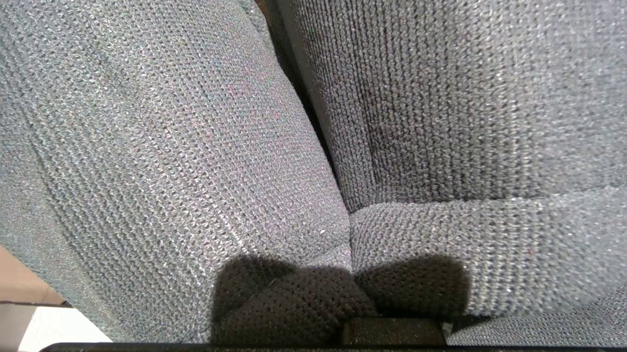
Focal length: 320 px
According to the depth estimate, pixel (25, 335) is 0.426 meters from the camera.
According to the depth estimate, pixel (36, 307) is 0.440 meters from the camera.
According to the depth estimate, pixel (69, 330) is 0.427 meters from the camera.
